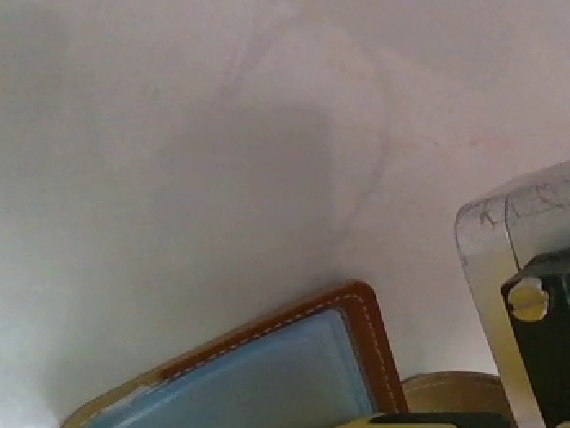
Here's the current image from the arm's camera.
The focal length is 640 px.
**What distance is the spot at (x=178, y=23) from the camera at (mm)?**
145 mm.

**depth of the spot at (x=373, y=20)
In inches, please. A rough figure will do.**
6 in.

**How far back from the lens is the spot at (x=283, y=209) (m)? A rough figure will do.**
0.16 m.

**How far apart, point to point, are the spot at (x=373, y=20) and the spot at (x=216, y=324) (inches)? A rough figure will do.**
3 in.

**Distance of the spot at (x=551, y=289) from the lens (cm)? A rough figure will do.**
8 cm.

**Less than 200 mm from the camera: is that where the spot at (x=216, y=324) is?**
Yes.

